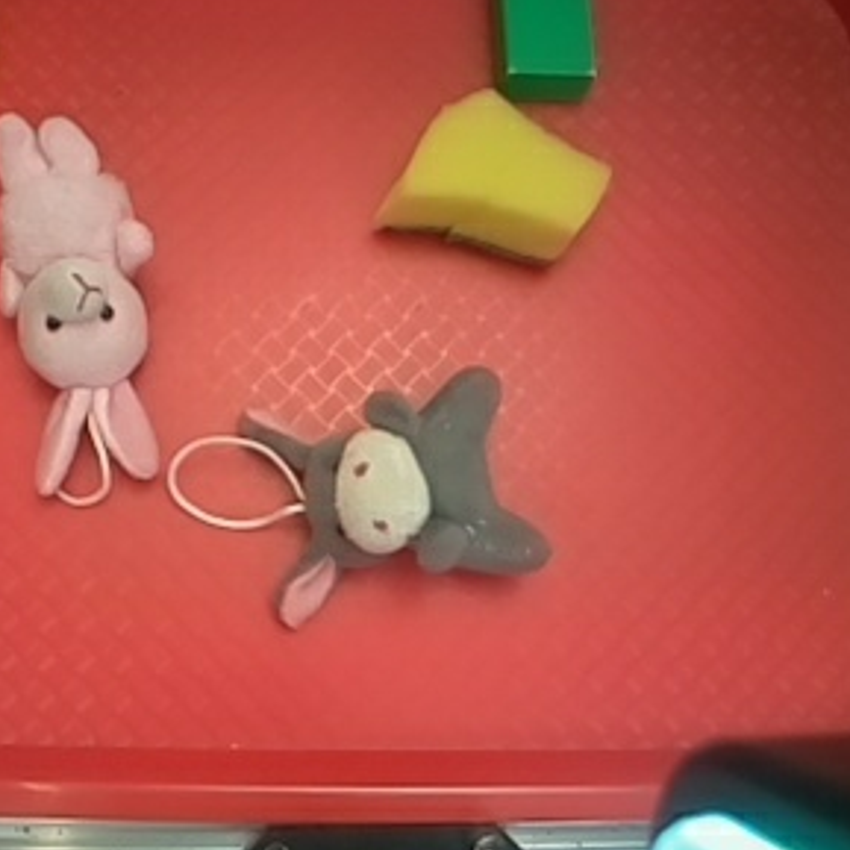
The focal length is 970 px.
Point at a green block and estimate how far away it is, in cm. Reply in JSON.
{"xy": [542, 1], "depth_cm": 31.2}
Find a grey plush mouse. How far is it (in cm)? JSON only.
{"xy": [398, 489], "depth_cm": 26.4}
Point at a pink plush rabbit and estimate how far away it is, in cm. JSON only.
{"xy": [72, 292], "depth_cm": 27.5}
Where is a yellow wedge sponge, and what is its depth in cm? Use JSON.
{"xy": [492, 180], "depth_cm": 28.9}
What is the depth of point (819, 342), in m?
0.31
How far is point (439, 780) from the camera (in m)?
0.28
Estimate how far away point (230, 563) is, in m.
0.30
